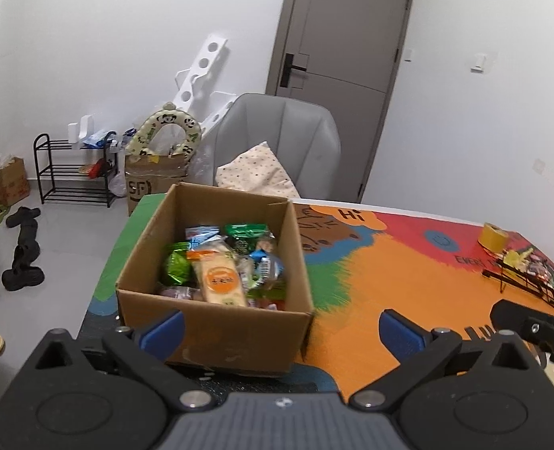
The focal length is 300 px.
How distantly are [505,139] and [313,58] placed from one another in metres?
1.283

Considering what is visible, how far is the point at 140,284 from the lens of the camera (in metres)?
0.250

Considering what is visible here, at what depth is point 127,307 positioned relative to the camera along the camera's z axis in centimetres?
20.4

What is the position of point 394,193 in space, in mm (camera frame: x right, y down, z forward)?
(761, -210, 1829)

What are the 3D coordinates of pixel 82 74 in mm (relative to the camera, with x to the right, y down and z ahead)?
(-1317, -1043, 1516)

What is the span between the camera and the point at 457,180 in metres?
1.243

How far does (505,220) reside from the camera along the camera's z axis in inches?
36.72

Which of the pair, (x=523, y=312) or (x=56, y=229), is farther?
(x=56, y=229)

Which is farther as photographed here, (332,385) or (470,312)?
(470,312)

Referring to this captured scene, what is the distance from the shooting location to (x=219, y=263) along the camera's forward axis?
0.285 m

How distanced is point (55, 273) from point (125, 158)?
0.765 meters

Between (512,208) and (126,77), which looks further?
(126,77)

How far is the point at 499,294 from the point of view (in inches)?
17.70

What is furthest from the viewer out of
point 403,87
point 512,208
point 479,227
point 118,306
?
point 403,87

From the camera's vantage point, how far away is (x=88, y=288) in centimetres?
121.5

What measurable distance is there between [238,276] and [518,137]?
3.998 ft

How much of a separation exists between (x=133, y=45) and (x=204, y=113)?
0.703 meters

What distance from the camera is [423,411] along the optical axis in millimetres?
49

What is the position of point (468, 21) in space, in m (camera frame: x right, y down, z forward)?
(0.984, -1.090, 1.038)

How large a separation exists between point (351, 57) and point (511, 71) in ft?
3.689

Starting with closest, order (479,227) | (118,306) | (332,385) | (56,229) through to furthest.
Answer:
(118,306) < (332,385) < (479,227) < (56,229)

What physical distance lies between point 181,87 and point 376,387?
1890 mm

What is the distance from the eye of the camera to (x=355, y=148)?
2073 mm
